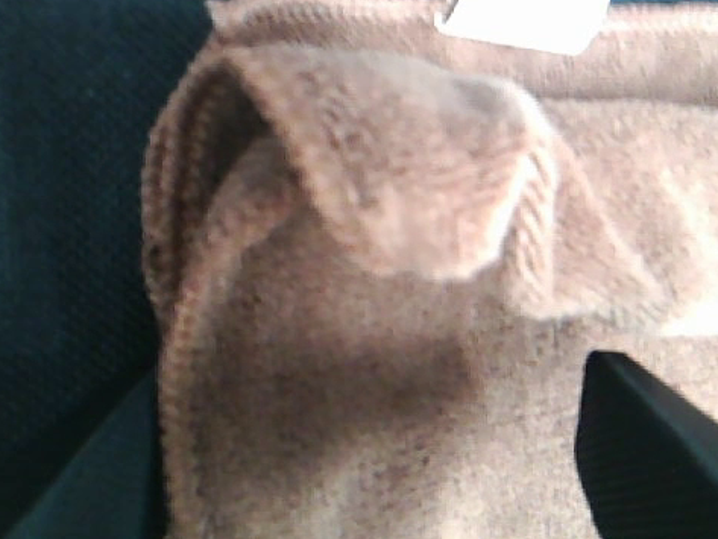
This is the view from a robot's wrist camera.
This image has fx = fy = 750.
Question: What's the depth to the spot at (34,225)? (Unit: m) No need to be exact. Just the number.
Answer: 0.12

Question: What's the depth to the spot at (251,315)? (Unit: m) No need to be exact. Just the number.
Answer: 0.12

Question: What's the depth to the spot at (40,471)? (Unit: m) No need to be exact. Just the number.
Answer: 0.09

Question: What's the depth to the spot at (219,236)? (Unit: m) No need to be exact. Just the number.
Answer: 0.10

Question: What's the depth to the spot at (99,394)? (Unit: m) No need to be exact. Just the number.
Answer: 0.10

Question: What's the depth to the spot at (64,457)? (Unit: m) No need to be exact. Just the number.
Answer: 0.09

